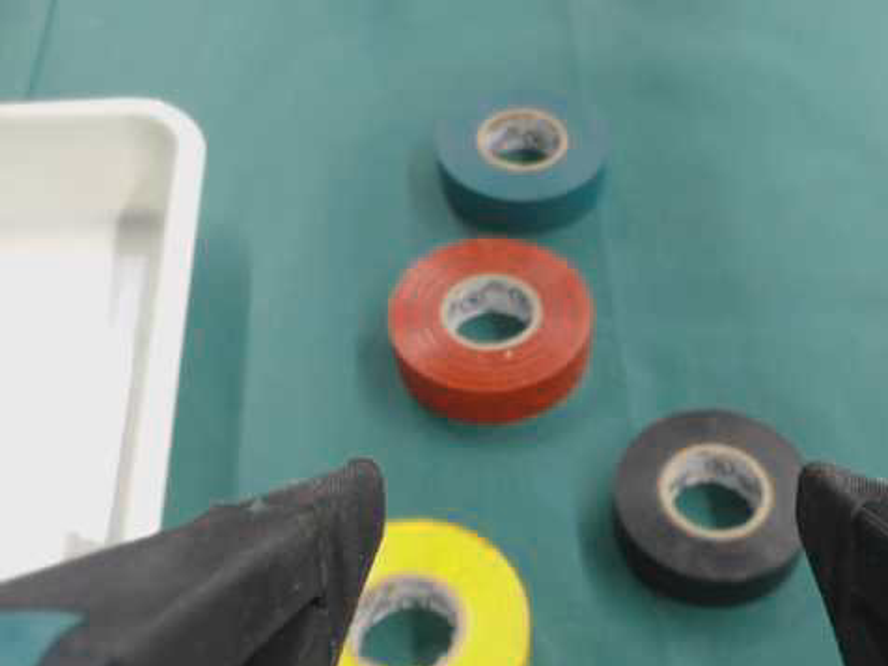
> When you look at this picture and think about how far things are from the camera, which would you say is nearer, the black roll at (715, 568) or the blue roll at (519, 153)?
The black roll
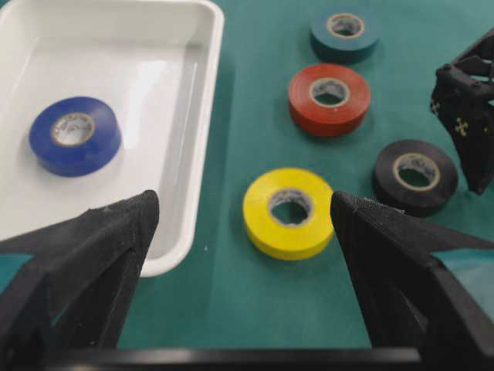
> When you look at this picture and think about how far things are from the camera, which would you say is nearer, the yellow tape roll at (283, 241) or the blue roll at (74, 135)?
The yellow tape roll
